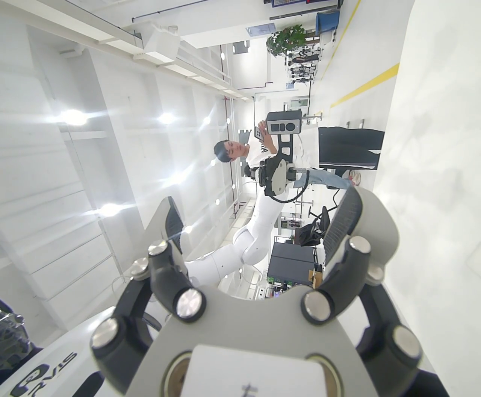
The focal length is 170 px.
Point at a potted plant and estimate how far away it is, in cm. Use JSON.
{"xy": [289, 39], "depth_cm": 460.4}
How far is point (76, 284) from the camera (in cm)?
333.4
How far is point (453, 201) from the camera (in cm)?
22.5
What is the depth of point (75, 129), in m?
3.38
